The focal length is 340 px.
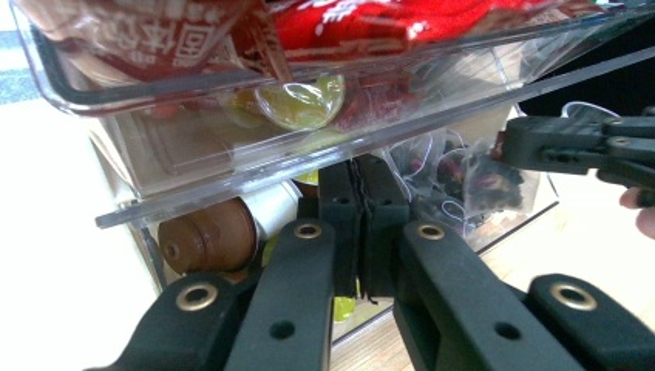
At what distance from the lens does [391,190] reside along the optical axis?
0.091 metres

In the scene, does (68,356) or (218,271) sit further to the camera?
(68,356)

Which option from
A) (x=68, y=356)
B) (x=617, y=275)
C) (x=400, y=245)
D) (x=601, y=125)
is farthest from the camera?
(x=617, y=275)

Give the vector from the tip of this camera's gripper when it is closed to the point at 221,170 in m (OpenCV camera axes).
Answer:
(-0.050, -0.002, 0.037)

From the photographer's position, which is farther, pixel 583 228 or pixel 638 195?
pixel 583 228

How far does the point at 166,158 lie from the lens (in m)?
0.136

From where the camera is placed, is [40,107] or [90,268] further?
[40,107]

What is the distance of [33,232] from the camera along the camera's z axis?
0.238 meters

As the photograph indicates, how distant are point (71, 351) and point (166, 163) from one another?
0.151 m

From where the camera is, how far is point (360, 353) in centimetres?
22.6

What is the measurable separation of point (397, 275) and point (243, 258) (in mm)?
116

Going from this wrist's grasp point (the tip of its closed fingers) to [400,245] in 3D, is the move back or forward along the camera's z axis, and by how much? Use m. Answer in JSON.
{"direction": "back", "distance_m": 0.030}

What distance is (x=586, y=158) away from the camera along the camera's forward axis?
0.515 ft

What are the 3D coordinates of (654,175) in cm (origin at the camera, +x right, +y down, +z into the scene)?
(12.7, -0.4, 13.0)

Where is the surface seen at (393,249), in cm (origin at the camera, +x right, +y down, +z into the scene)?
(1.6, 1.6, 8.5)

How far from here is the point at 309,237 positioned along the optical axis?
0.075 m

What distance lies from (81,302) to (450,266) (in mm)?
245

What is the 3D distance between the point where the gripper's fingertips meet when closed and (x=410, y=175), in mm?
145

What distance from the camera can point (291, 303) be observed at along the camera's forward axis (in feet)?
0.183

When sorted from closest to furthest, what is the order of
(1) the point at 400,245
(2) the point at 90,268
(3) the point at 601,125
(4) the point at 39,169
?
(1) the point at 400,245, (3) the point at 601,125, (2) the point at 90,268, (4) the point at 39,169

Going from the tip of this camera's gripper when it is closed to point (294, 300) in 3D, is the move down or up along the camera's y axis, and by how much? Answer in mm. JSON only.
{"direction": "down", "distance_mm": 24}

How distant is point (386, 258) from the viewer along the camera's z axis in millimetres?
86

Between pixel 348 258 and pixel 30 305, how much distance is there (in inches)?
9.29

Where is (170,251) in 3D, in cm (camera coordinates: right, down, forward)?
(-7.6, 3.2, 16.2)

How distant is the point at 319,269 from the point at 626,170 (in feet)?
0.489

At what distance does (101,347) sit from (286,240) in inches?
7.89

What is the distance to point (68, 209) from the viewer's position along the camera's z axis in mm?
254
